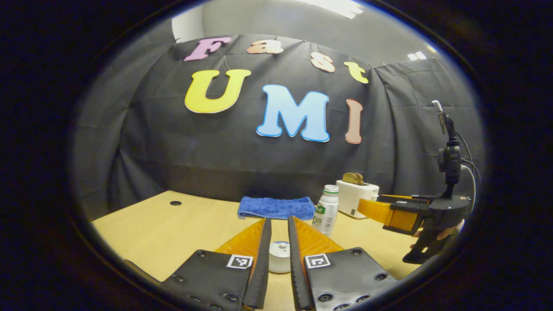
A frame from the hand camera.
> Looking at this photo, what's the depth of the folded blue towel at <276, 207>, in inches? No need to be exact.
The camera is 22 inches from the folded blue towel at <276, 207>.
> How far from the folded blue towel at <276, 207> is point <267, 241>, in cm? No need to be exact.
That's roughly 51 centimetres.
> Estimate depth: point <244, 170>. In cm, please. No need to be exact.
Somewhere near 64 centimetres.
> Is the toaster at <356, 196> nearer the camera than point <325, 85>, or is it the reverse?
The toaster at <356, 196> is nearer.
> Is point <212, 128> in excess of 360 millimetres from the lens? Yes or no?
Yes.
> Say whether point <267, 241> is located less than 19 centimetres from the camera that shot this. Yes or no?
Yes.
